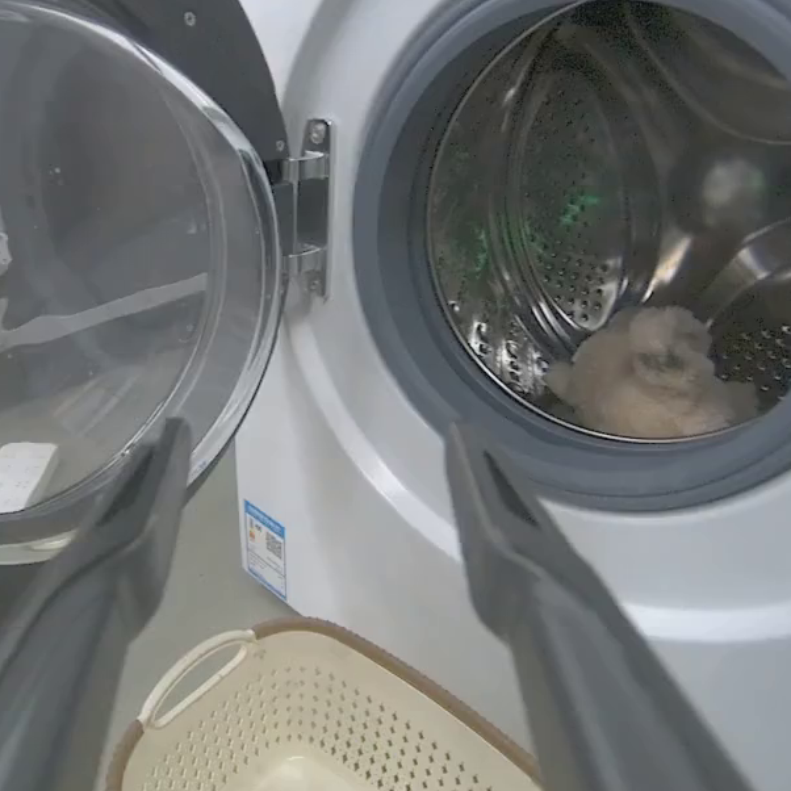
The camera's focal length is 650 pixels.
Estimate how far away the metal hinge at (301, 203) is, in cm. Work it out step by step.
Physical size ~ 12.4 cm
Edge pixels: (299, 286), (303, 130)
Size in the image = sqrt((303 - 299)**2 + (286 - 130)**2) = 156 px
Depth = focal length * physical size / size in the image = 650 * 12.4 / 156 = 51.7 cm
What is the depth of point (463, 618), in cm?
53.4
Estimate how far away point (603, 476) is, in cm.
42.7
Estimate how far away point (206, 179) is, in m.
0.463
